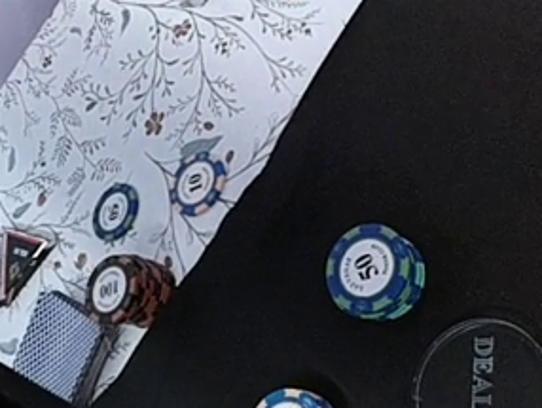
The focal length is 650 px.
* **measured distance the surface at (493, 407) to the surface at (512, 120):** 5.0 in.
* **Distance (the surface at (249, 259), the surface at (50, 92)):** 11.1 in.
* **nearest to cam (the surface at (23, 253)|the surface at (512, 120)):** The surface at (512, 120).
